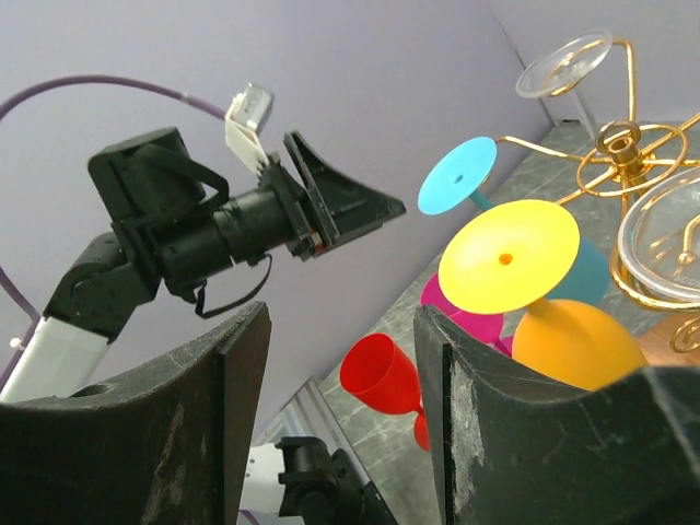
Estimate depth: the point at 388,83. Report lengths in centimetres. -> ~73.9 centimetres
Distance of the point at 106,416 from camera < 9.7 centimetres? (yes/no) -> Yes
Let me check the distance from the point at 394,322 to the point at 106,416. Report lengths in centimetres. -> ~75.8 centimetres
